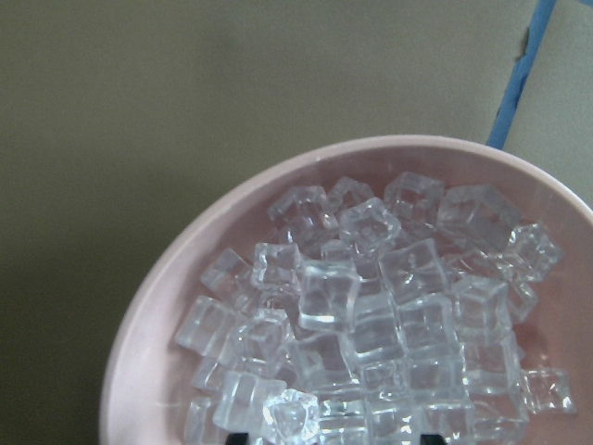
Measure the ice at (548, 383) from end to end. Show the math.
Actual size ≈ 1.8 cm
Opposite edges: (548, 368), (548, 411)
Size in pixels = 411 − 368 = 43 px
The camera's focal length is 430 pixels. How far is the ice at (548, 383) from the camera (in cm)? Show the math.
Distance = focal length × actual size ÷ size in pixels = 430 × 1.8 ÷ 43 = 18.0 cm
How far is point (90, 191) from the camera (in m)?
0.220
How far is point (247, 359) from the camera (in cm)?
19.5
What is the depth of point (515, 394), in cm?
19.3
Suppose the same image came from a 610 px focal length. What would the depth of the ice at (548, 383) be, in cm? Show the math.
Distance = focal length × actual size ÷ size in pixels = 610 × 1.8 ÷ 43 = 25.5 cm
